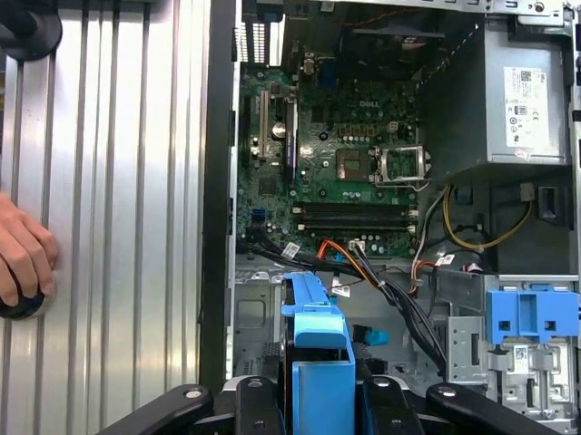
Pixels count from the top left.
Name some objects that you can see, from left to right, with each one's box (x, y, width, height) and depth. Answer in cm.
1. black round knob: [0, 289, 45, 31], 41.6 cm
2. black round knob: [0, 0, 63, 62], 45.8 cm
3. green motherboard: [237, 65, 180, 192], 46.5 cm
4. black cable bundle: [245, 230, 115, 47], 41.1 cm
5. black cable bundle: [355, 246, 92, 130], 37.2 cm
6. gray power supply: [419, 21, 149, 158], 33.8 cm

